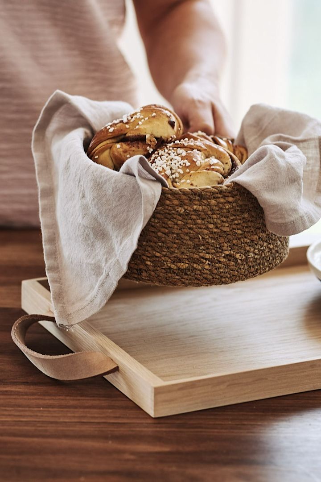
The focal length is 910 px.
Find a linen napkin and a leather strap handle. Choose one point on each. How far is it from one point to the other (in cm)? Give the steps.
Linen napkin: at (86, 206), depth ≈ 96.8 cm
Leather strap handle: at (61, 362), depth ≈ 93.0 cm
Gap in the image plane ≈ 16.2 cm
Depth gap = 96.8 − 93.0 = 3.8 cm
Total distance = √(gap in the image plane² + depth gap²) = √(16.2² + 3.8²) = 16.6 cm
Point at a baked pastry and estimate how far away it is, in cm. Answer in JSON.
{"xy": [134, 136], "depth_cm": 102.5}
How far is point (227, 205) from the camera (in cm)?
95.3
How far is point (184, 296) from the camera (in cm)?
116.9
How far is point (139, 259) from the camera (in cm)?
97.3
